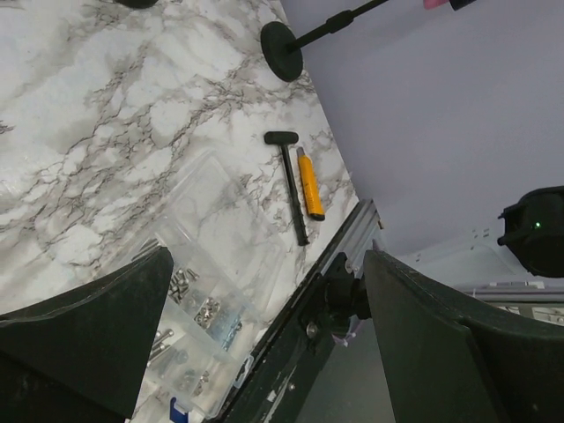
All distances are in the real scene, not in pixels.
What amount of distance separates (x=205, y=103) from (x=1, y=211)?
284 millimetres

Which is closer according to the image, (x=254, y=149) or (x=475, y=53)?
(x=254, y=149)

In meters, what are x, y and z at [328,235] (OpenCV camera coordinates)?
(0.089, 0.040, 0.698)

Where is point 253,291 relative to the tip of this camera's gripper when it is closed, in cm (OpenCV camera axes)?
(-4.0, 9.3, 36.4)

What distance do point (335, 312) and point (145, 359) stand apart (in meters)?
0.55

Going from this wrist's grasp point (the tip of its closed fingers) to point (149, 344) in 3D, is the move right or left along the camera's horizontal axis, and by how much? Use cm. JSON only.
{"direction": "left", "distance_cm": 4.2}

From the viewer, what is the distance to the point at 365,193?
0.86 metres

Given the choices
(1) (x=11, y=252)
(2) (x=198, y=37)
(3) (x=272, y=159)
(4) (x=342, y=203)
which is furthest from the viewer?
(4) (x=342, y=203)

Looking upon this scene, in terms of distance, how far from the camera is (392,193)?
82.4 centimetres

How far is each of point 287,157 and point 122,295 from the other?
51.8 cm

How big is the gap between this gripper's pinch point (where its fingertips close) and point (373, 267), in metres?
0.04

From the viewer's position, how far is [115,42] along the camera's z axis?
39.6 centimetres

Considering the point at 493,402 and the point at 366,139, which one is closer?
the point at 493,402

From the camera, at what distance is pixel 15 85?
314 mm

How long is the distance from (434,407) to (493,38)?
68.7 centimetres

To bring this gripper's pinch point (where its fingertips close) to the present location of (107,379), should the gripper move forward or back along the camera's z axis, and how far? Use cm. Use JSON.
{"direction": "back", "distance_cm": 5.5}

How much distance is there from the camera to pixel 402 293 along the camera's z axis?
0.10m

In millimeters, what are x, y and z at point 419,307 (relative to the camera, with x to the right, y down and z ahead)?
(36, 24, 90)

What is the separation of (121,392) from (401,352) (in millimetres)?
85

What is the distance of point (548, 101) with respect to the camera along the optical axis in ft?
1.93

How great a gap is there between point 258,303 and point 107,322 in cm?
43.6

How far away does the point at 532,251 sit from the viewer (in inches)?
14.31

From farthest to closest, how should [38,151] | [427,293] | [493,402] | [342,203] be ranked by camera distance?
[342,203], [38,151], [427,293], [493,402]

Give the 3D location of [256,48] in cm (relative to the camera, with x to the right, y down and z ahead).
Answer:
(-4.8, -29.2, 60.0)

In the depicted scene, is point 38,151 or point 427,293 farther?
point 38,151

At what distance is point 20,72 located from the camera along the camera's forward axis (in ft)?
1.04

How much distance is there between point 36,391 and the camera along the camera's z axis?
6.7 centimetres
